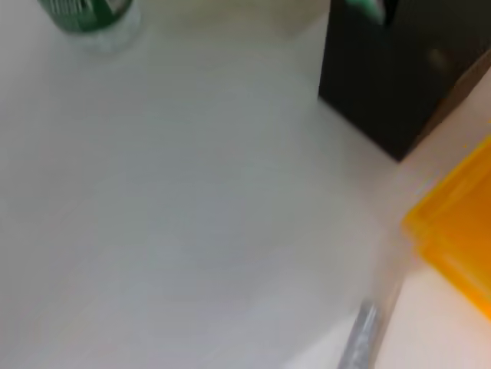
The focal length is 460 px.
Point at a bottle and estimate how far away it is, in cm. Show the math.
Pixel: (103, 26)
Endpoints: (57, 26), (139, 26)
Apparent size = 139 - 57 = 82 px
True size: about 5.5 cm
Depth = focal length * true size / apparent size = 460 * 5.5 / 82 = 30.9 cm
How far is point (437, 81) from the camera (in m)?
0.230
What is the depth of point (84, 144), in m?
0.319
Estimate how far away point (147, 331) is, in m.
0.278
